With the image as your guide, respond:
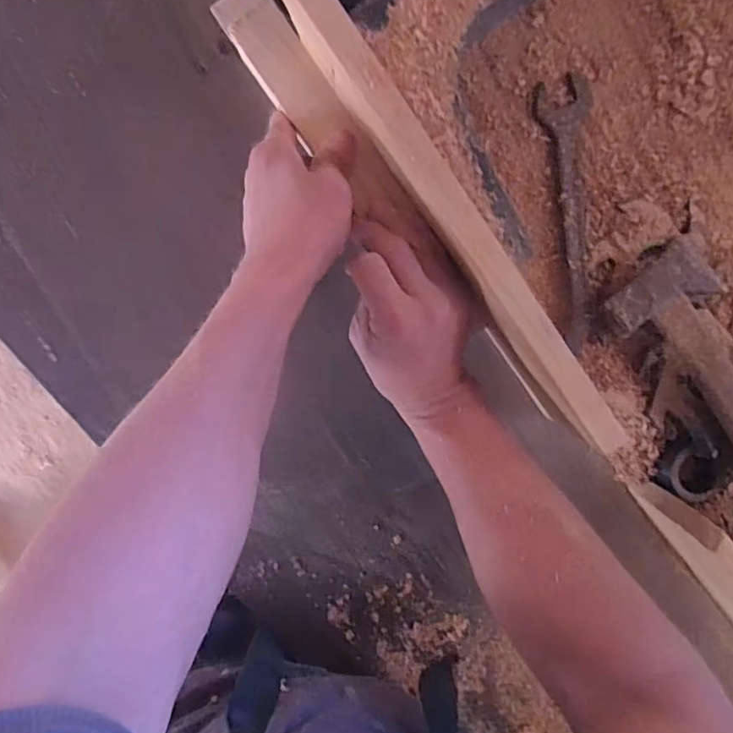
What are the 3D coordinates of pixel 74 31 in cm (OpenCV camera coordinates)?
(-22.3, -25.8, 42.9)

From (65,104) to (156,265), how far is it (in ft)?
0.451

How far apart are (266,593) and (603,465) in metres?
0.318

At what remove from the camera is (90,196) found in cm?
44.5

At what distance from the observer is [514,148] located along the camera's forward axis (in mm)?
439

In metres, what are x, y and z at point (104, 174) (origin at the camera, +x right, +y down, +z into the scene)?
(-0.208, -0.153, 0.445)

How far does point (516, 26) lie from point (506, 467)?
0.344 meters

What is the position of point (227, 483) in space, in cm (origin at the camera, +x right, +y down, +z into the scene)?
(-6.9, 5.8, 27.6)

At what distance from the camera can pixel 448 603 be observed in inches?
19.49

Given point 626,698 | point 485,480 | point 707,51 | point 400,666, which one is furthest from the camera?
point 400,666

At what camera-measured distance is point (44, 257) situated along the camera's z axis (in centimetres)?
45.3

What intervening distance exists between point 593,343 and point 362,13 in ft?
0.990

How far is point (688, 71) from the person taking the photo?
0.421 meters

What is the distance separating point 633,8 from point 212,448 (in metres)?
0.458

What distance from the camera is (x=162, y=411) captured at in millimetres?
277

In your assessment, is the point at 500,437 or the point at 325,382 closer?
the point at 500,437

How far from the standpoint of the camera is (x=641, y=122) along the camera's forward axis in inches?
17.08

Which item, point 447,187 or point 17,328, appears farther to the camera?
point 17,328

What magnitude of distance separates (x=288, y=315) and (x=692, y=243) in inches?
13.30

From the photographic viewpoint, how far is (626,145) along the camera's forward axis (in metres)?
0.435

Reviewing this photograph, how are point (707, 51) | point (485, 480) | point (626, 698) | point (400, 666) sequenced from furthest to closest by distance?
point (400, 666) → point (707, 51) → point (485, 480) → point (626, 698)

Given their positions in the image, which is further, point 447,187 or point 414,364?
point 414,364

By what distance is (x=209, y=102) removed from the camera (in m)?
0.439
